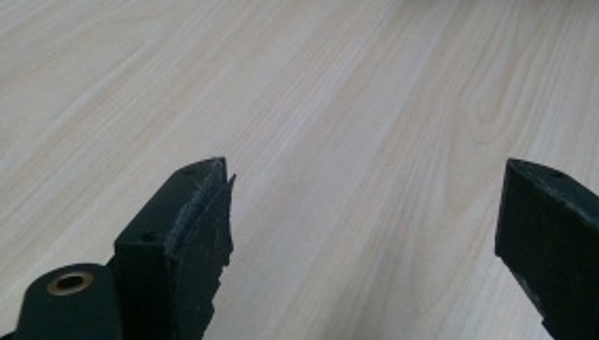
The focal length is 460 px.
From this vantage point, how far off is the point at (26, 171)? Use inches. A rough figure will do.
7 inches.

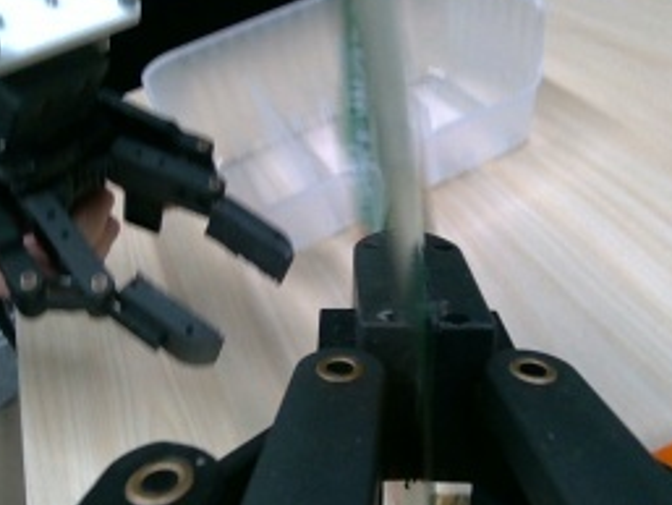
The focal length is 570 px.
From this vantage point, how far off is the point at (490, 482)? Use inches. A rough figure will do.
3 inches.

